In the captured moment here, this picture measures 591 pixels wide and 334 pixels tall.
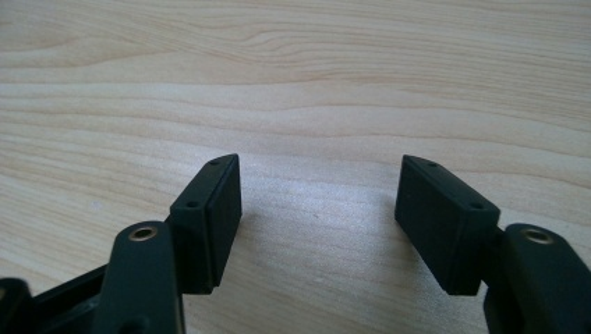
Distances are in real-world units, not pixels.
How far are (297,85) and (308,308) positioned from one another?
0.096m

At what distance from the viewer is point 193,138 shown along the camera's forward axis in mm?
130

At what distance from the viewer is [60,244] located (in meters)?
0.109

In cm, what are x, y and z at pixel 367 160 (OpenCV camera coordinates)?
(2.9, -0.2, 12.2)

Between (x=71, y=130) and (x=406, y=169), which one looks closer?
(x=406, y=169)

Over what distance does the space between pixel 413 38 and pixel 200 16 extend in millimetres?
119

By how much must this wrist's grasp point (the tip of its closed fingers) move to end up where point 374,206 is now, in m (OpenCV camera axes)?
(0.021, 0.008, 0.000)

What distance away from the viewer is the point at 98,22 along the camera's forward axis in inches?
6.79

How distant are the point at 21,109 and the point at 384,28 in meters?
0.184

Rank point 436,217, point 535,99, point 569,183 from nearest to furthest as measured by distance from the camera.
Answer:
point 436,217 → point 569,183 → point 535,99

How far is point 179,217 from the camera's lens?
67 mm

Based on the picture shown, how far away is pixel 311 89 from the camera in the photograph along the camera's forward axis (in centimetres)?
14.2

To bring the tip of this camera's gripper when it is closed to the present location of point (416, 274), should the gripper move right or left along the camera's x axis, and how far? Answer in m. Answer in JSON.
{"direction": "right", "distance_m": 0.032}

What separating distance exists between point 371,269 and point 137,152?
104 millimetres

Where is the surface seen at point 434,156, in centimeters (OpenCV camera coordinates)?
(5.7, -0.4, 12.3)

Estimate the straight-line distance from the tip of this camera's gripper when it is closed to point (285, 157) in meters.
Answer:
0.020

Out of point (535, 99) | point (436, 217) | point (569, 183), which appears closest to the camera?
point (436, 217)

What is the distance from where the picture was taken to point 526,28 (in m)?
0.159

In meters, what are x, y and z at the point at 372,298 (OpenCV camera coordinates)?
(0.025, 0.043, 0.097)

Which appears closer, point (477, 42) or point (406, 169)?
point (406, 169)

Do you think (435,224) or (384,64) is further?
(384,64)

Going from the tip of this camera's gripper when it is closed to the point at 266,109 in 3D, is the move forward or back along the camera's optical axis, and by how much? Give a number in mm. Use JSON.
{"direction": "forward", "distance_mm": 24}

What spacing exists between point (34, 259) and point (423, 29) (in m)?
0.200

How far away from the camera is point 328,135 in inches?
5.07

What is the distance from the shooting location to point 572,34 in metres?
0.156

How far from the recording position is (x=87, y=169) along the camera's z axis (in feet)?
0.407

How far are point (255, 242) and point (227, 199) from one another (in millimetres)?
32
